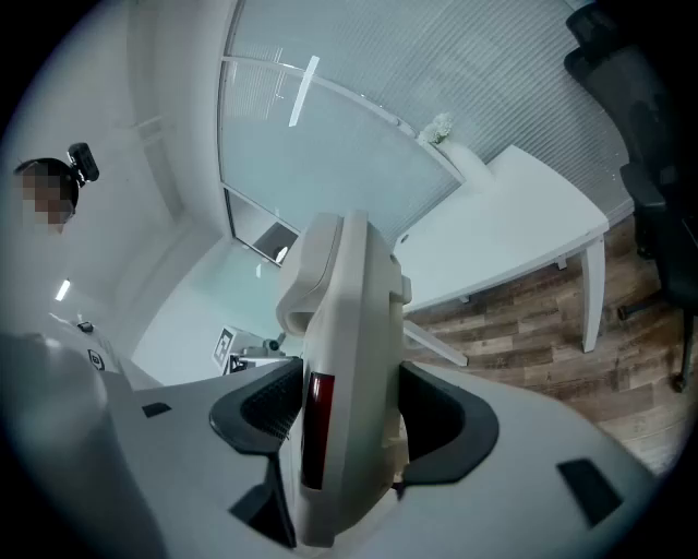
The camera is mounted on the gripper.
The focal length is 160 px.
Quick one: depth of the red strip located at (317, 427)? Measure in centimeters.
6.5 centimeters

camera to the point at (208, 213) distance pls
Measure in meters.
1.599 meters

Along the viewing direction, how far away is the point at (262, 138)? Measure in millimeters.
786 millimeters

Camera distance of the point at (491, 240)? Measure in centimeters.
31.6 centimeters

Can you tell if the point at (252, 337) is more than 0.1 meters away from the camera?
Yes

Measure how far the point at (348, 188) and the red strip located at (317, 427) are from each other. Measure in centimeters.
102.1 centimeters

